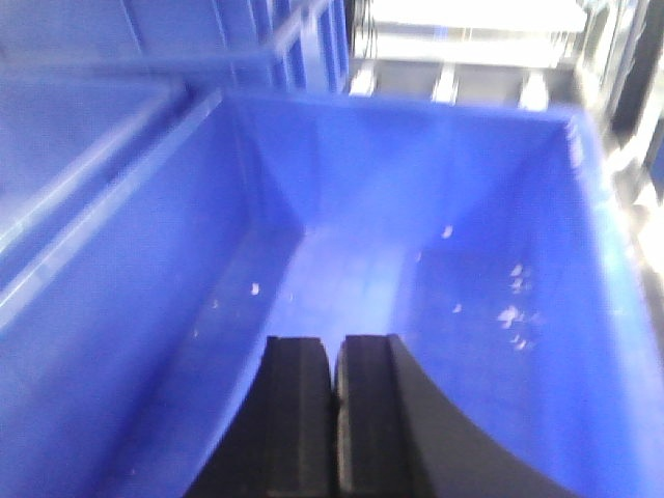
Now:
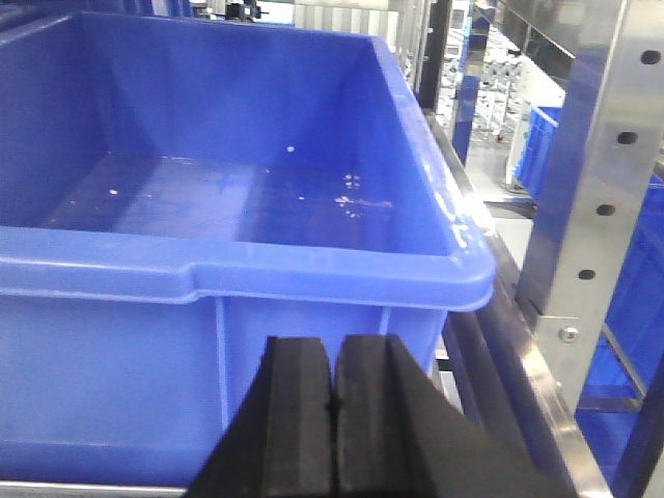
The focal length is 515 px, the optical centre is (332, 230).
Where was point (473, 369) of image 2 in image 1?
out of view
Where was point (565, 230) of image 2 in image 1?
out of view
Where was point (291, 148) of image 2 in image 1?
[449, 231]
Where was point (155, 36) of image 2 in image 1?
[304, 117]
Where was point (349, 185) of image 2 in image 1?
[517, 287]
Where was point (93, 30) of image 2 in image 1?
[240, 110]
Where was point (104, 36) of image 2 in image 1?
[251, 116]
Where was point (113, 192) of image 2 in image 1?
[257, 288]
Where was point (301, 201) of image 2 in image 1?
[459, 313]
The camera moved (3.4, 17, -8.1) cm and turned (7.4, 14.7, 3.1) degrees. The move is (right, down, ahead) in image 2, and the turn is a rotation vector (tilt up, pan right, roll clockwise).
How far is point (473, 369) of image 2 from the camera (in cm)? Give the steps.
In image 1: out of view, so can't triangulate
Estimated depth ≈ 38.9 cm
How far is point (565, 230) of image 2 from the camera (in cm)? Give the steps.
In image 1: out of view, so can't triangulate
Estimated depth ≈ 35.0 cm
